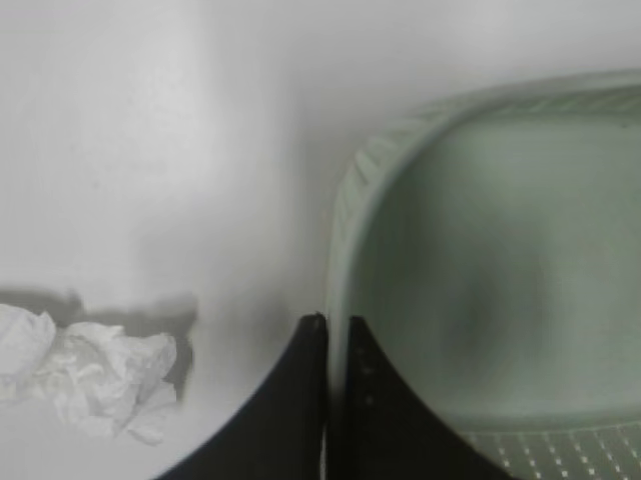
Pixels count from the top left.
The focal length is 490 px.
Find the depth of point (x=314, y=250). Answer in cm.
About 18 cm.

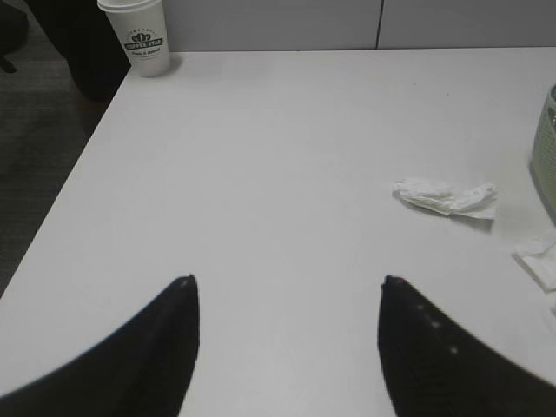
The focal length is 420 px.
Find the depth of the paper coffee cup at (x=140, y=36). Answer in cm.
About 61 cm.

